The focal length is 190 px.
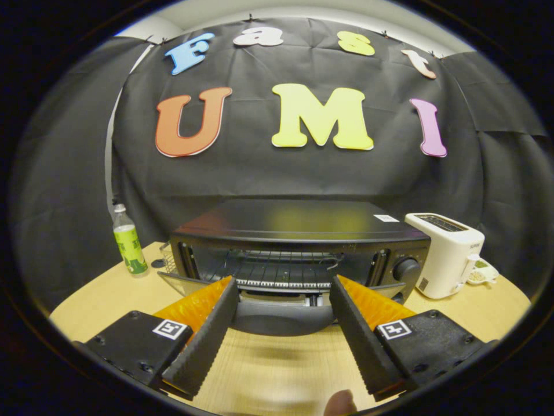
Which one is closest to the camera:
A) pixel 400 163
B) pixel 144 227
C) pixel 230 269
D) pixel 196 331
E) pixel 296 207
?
pixel 196 331

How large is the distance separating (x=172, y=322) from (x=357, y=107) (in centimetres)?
76.3

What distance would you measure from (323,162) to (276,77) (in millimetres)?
427

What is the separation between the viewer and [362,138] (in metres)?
0.549

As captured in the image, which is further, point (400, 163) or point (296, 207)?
point (400, 163)

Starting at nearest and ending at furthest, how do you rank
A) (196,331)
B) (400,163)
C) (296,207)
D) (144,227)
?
(196,331), (296,207), (400,163), (144,227)

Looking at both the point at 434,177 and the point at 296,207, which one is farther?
the point at 434,177

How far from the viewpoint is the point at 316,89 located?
553mm

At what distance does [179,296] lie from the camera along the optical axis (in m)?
0.320

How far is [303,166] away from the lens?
55.8 cm

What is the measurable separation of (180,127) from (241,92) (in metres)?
0.259

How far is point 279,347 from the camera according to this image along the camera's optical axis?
0.207 metres

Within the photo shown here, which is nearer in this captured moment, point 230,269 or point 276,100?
point 230,269

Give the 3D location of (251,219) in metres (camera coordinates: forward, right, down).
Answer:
(0.257, -0.035, 0.017)

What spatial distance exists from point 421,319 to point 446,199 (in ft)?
2.665

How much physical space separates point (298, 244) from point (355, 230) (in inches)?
2.93

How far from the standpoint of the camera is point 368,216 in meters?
0.263

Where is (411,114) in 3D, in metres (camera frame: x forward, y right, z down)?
(0.515, 0.520, -0.434)

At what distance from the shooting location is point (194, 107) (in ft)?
1.816

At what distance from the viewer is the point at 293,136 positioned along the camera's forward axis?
0.558m

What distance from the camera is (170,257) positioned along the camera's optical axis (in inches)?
14.40

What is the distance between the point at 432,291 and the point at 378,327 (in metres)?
0.333

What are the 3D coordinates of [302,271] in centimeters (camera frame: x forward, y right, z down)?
(36.4, 5.2, 14.9)
